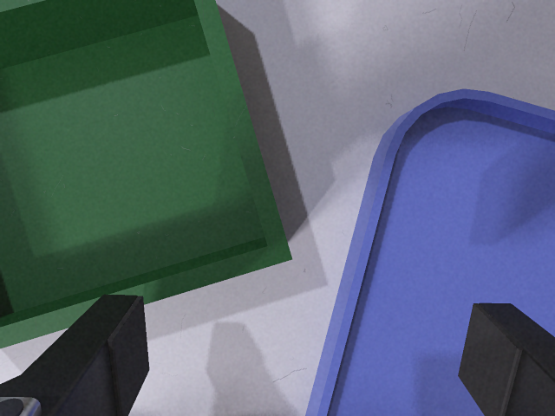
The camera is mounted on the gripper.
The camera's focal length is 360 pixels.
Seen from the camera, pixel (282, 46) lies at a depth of 13.4cm.
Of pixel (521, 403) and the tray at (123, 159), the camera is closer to pixel (521, 403).
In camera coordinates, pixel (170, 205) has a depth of 13.0cm.
